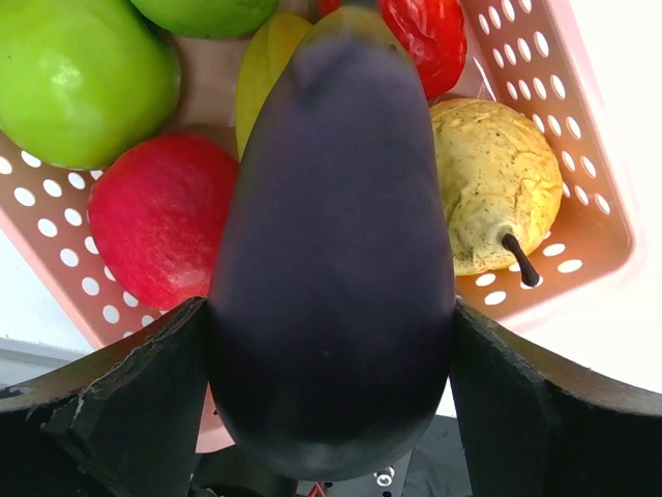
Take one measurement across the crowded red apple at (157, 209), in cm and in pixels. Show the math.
Physical size ≈ 7.1 cm
Edges: (135, 296), (177, 132)
Apparent size = √((177 - 135)² + (296 - 132)²) = 169 px
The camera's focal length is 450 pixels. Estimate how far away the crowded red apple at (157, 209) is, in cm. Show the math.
Depth = focal length · physical size / apparent size = 450 · 7.1 / 169 = 18.9 cm
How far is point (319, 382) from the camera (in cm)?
10.8
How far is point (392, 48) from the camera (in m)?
0.127
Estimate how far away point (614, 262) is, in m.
0.153
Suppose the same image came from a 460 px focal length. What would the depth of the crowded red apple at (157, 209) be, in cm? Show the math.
Depth = focal length · physical size / apparent size = 460 · 7.1 / 169 = 19.3 cm
